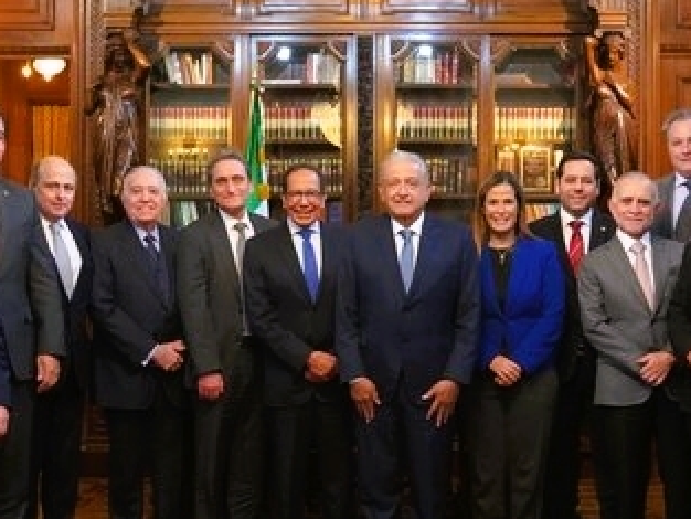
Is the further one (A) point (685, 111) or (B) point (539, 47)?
(B) point (539, 47)

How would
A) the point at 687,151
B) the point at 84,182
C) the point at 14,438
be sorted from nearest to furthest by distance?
1. the point at 14,438
2. the point at 687,151
3. the point at 84,182

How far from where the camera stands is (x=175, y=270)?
4336 millimetres

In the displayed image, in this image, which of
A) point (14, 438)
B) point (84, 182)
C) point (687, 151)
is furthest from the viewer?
point (84, 182)

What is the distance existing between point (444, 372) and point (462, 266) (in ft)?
1.16

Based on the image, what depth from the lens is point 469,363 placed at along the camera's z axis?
400 cm

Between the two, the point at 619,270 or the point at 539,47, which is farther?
the point at 539,47

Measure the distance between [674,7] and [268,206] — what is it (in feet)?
8.13

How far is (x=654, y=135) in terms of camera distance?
6619 mm

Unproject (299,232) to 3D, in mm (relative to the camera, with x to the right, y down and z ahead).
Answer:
(-162, -92, 4303)

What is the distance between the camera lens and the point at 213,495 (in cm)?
427

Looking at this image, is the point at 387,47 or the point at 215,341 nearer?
the point at 215,341

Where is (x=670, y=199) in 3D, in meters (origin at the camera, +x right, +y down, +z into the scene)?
(1.25, -0.23, 4.72)

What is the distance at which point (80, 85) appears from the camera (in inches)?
265

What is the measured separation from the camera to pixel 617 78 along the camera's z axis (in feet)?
21.4

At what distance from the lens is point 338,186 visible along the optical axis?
668 centimetres

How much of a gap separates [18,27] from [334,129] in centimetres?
183

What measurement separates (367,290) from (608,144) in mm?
2752

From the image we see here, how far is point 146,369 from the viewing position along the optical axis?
4.24m

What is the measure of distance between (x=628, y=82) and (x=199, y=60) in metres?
2.33

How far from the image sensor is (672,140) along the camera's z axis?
456cm

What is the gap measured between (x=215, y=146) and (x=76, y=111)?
2.52 ft

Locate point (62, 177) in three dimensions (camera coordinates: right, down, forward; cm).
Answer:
(-94, -27, 412)
